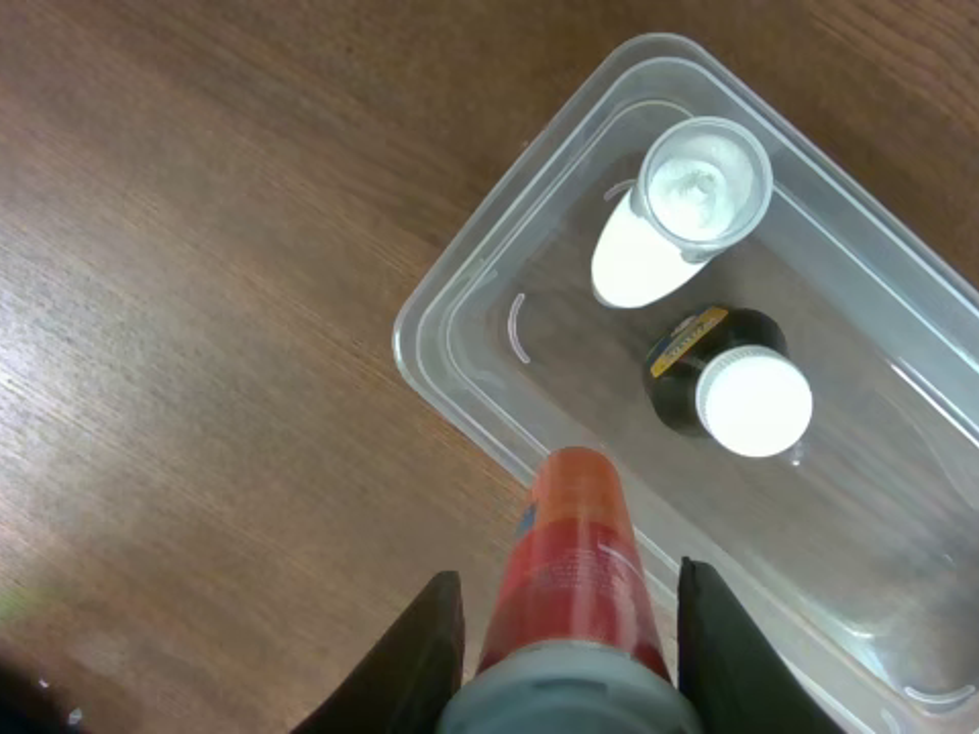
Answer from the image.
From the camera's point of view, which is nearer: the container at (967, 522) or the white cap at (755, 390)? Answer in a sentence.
Of the two, the container at (967, 522) and the white cap at (755, 390), the one nearest the camera is the white cap.
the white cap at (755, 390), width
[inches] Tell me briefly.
Width-wise, the white cap at (755, 390) comes in at 1.3 in.
